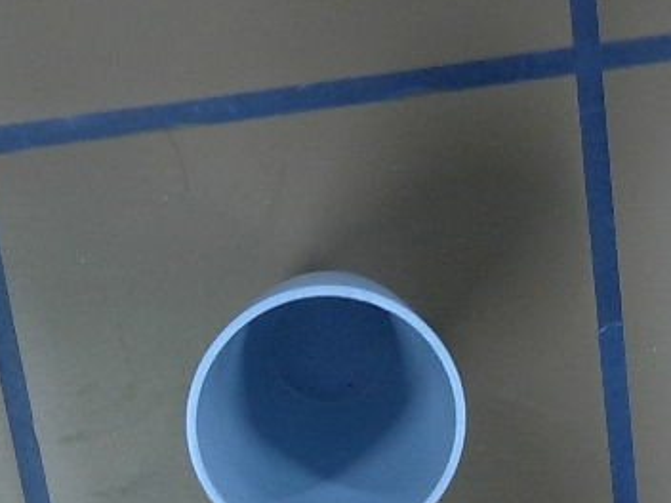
Operator: Pixel (475,265) is how far from the camera? I need it in meters.
Robot: Its depth is about 0.342 m.
Operator: Any idea how far pixel (8,138) is from pixel (244,54)? I need it in meters.
Robot: approx 0.094 m
Operator: Say the depth of pixel (140,385). I need it in meters.
Robot: Roughly 0.349 m from the viewpoint.
